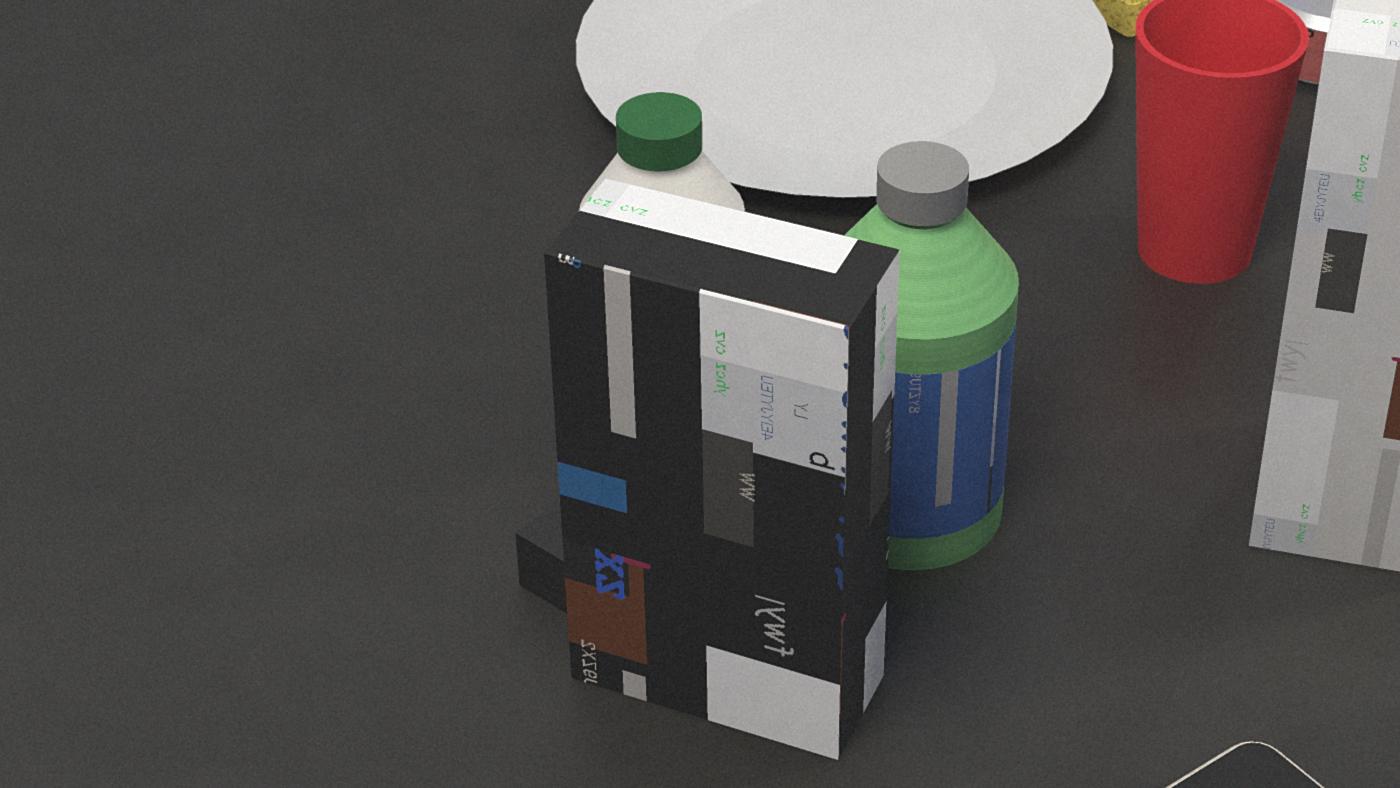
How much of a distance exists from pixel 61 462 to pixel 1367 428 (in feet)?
1.544

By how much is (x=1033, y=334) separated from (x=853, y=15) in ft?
0.784

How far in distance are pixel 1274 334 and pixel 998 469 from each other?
0.168 meters

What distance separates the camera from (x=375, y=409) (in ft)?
3.370

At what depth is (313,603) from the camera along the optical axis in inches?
37.21

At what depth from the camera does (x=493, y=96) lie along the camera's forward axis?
119.3 centimetres

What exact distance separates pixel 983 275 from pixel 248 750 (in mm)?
288

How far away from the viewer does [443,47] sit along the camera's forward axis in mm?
1225

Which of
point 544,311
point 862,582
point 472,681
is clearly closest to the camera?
point 862,582

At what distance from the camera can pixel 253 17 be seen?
1.248 m

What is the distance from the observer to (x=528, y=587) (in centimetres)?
94.7

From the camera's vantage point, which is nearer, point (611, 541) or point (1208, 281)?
point (611, 541)

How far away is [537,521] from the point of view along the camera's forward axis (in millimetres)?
939

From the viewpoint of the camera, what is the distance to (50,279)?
1.094 m

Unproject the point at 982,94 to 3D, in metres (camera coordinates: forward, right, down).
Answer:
(1.181, 0.123, -0.130)

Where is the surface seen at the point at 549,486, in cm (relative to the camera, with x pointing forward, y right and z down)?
(99.1, -5.5, 3.4)

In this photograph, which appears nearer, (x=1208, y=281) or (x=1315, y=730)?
(x=1315, y=730)
